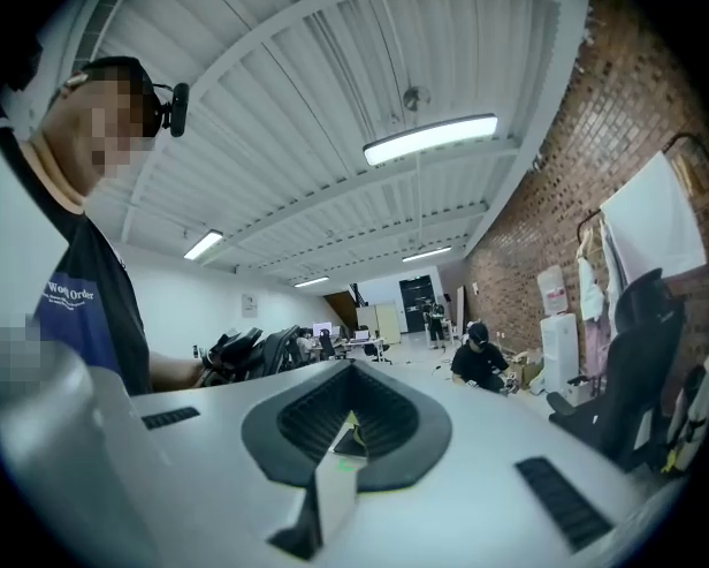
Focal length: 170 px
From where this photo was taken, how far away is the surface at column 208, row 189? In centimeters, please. Its depth is about 161.3 cm.
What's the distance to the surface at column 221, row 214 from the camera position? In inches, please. About 83.6 in.
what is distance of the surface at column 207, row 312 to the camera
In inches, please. Looks like 119.3 in.
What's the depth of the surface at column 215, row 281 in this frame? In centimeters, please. Close to 334.6 cm.
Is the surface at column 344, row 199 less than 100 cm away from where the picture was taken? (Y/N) N
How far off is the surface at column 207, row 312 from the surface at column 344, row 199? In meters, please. approx 3.563 m
